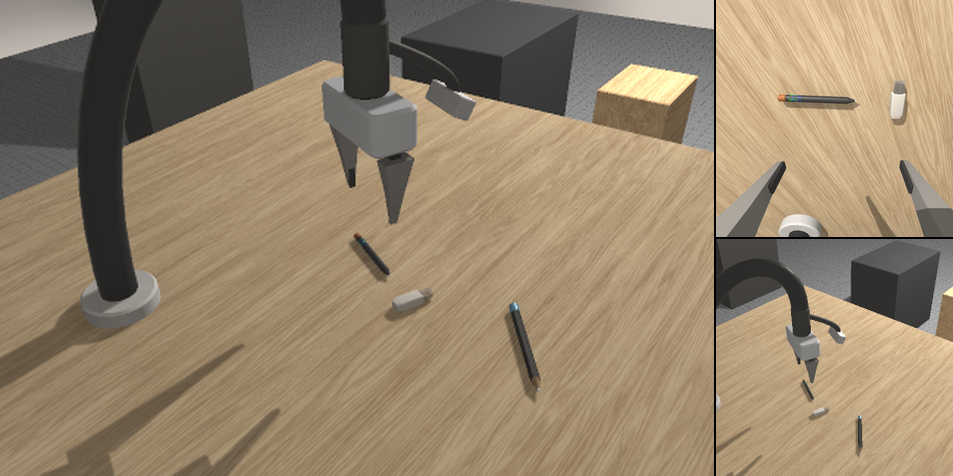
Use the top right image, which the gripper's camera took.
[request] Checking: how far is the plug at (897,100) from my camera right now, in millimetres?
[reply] 193 millimetres
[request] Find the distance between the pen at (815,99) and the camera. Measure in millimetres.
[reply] 207 millimetres
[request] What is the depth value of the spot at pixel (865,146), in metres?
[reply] 0.245 metres
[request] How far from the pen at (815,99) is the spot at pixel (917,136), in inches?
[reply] 6.3 inches
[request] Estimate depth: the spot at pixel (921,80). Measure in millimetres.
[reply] 190 millimetres
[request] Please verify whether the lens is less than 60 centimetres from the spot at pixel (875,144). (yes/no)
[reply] yes
